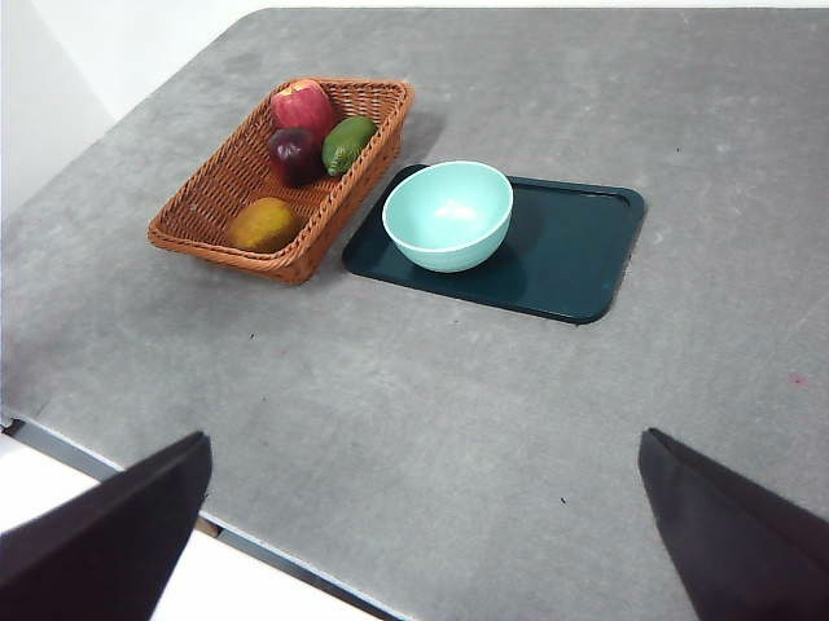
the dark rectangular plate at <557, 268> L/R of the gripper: right
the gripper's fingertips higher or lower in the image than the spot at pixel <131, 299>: lower
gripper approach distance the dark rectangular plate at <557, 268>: 15.7 inches
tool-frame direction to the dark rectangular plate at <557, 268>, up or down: down
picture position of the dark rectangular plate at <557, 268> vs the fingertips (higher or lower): higher
